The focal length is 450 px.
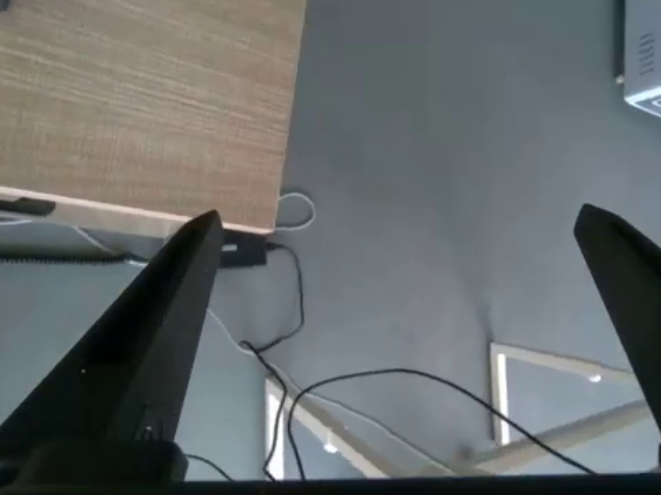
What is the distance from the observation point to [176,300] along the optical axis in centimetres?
9.3

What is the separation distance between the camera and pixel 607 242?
103mm

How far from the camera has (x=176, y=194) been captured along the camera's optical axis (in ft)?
0.97

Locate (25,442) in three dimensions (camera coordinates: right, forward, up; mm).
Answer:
(-42, 65, -27)

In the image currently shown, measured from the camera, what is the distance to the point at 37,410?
0.227 ft

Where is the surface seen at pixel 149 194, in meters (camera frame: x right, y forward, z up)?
(-0.112, 0.287, 0.033)

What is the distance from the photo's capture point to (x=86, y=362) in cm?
7.7

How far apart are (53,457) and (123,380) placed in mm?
14

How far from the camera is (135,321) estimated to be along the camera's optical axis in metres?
0.09

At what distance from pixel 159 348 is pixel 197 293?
0.02 meters

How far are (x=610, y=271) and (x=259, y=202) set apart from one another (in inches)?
9.93

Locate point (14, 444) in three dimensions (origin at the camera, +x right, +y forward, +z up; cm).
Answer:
(-4.3, 6.5, -2.7)

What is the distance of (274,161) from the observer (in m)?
0.33

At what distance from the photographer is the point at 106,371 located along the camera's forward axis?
0.247 ft

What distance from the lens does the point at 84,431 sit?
0.07 meters
